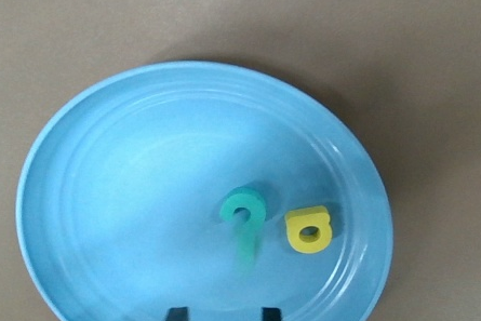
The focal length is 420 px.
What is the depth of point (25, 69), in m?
0.215
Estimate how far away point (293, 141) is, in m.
0.214
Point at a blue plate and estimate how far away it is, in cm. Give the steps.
Location: (132, 169)
Opposite edges: (25, 161), (383, 282)
Size in pixels = sqrt((383 - 25)^2 + (282 - 161)^2) = 378 px
Physical size: about 19.6 cm
Depth = focal length * physical size / size in pixels = 420 * 19.6 / 378 = 21.8 cm
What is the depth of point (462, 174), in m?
0.225
